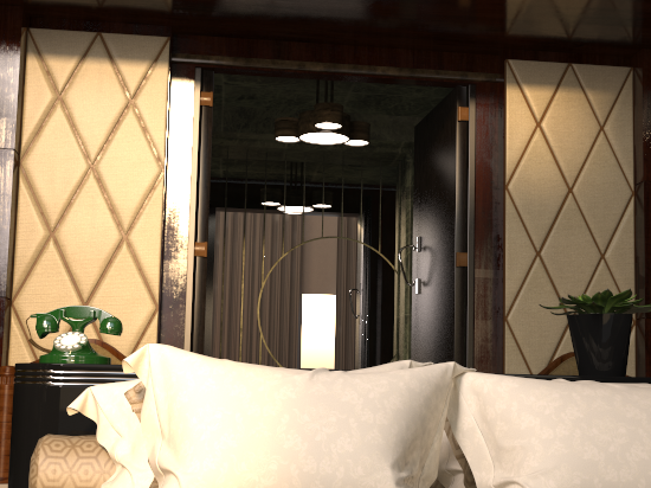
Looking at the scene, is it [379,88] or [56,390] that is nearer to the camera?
[56,390]

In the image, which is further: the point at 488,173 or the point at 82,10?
the point at 488,173

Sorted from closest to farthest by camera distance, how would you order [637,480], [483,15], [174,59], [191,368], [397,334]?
[637,480], [191,368], [483,15], [174,59], [397,334]

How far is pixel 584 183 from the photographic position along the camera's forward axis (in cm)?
469

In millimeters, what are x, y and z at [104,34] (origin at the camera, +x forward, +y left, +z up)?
(4573, 944, 894)

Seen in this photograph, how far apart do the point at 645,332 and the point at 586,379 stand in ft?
7.84

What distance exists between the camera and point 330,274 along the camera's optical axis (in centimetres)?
646

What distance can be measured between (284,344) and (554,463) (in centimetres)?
491

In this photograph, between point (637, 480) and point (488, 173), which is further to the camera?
point (488, 173)

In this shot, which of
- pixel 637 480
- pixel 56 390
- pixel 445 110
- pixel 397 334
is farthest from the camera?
pixel 397 334

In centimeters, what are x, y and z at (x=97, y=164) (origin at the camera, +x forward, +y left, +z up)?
(449, 96, 34)

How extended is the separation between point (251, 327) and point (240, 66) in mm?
2075

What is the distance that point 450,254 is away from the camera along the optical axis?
4.84 metres

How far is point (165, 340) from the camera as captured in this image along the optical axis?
454cm

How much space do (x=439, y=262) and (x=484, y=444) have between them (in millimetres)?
3388

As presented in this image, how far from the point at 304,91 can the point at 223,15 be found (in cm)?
143

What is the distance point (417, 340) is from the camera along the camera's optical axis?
5.34 m

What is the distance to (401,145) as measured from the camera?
6.36 m

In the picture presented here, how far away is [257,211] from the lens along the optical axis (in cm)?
647

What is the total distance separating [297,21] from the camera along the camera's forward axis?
14.9ft

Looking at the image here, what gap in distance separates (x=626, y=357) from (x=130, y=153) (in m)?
2.69

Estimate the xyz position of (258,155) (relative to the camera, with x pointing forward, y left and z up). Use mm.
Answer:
(6524, 411, 543)

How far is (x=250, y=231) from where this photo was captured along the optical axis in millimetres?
6448
